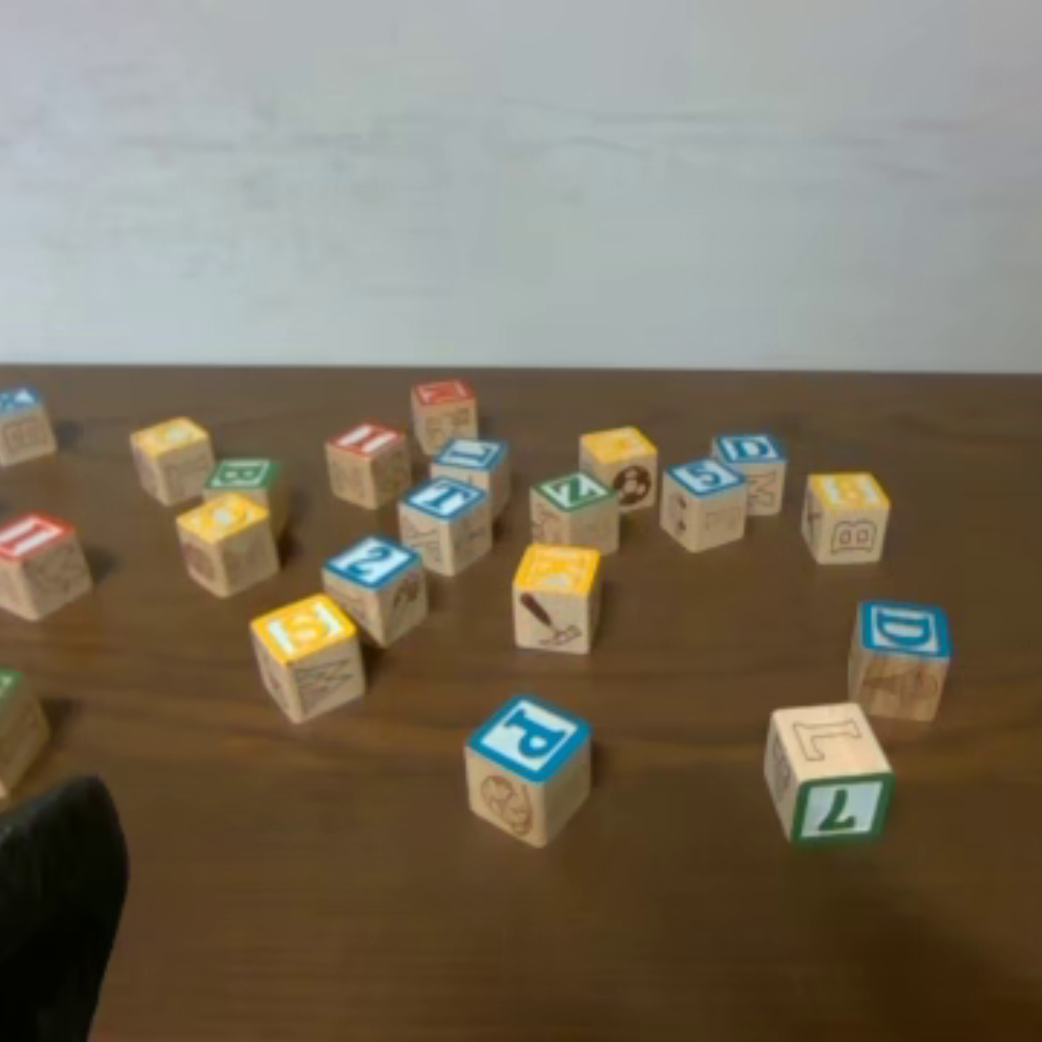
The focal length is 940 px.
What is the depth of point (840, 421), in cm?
55.1
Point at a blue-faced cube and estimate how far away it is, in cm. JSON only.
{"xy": [525, 751], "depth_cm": 28.8}
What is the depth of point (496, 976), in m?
0.257
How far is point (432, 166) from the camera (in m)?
0.556
